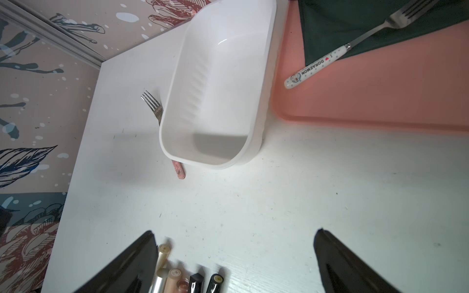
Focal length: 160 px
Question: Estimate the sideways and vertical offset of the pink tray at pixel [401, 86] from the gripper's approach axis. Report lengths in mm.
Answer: right by 184 mm, up by 61 mm

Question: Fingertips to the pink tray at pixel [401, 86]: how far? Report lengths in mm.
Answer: 234 mm

